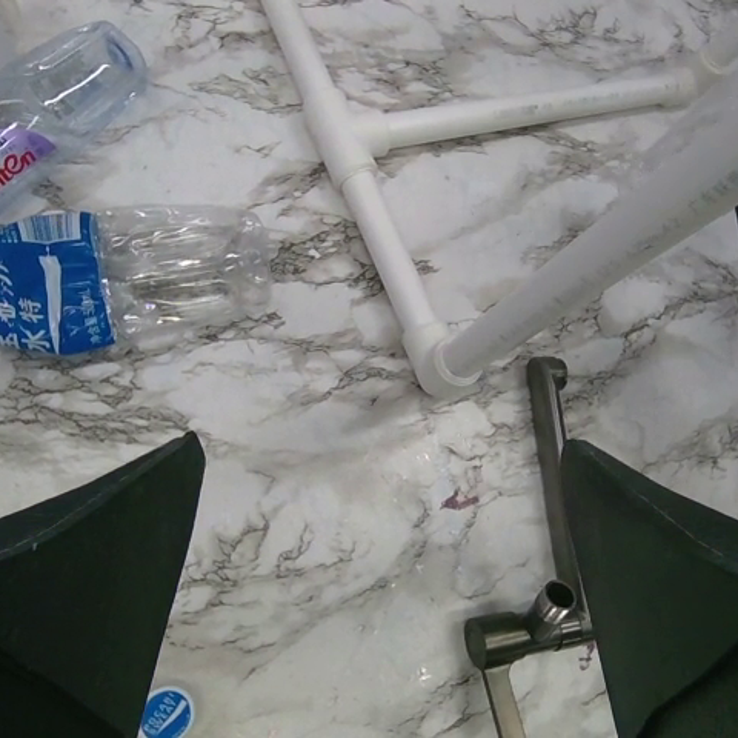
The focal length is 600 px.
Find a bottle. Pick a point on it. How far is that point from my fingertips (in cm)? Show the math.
Where the fingertips would meet: pixel (380, 453), depth ~ 14.9 cm
Bottle: pixel (66, 283), depth ~ 33.5 cm
Ahead = object depth - fingertip depth = 33.5 - 14.9 = 18.6 cm
Right of the fingertips ~ -18.4 cm
Down from the fingertips ~ -7.1 cm
Straight-line distance = sqrt(ahead**2 + right**2 + down**2) = sqrt(18.6**2 + (-18.4)**2 + (-7.1)**2) = 27.1 cm
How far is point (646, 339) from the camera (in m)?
0.494
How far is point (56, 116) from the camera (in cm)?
35.3
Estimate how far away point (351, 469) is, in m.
0.392
